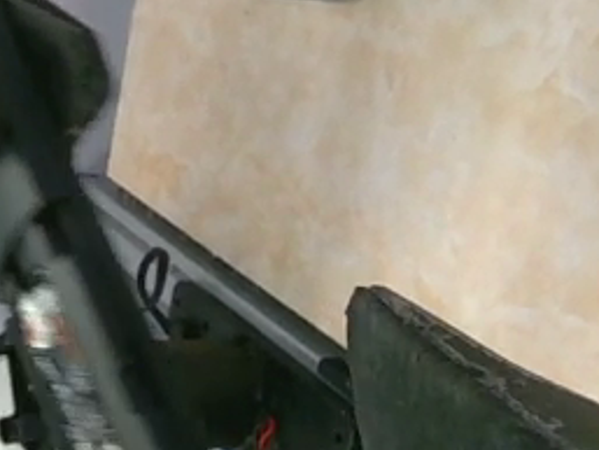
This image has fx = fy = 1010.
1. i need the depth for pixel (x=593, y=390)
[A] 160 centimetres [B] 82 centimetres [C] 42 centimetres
[C] 42 centimetres
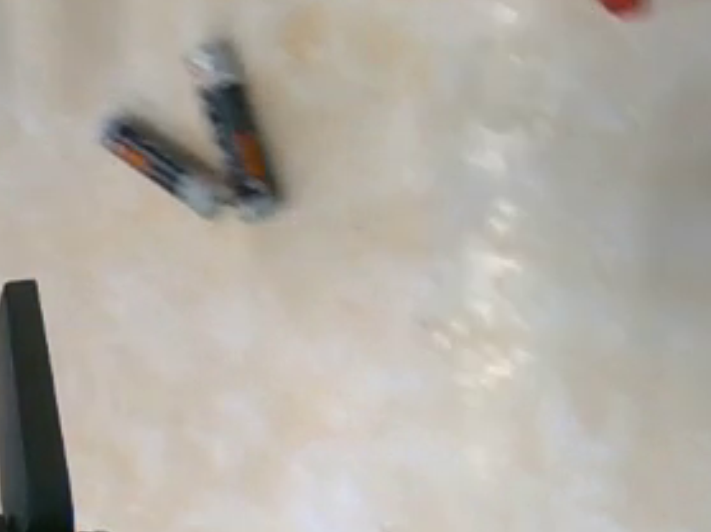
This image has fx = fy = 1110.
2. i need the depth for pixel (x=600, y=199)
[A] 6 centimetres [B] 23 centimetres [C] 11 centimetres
[B] 23 centimetres
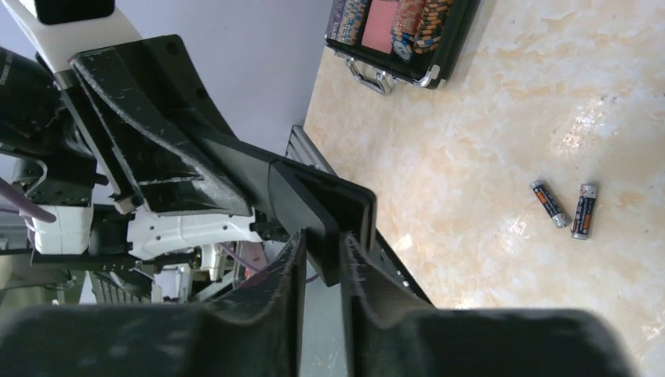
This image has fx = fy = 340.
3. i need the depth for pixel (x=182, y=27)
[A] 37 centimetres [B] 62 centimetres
[B] 62 centimetres
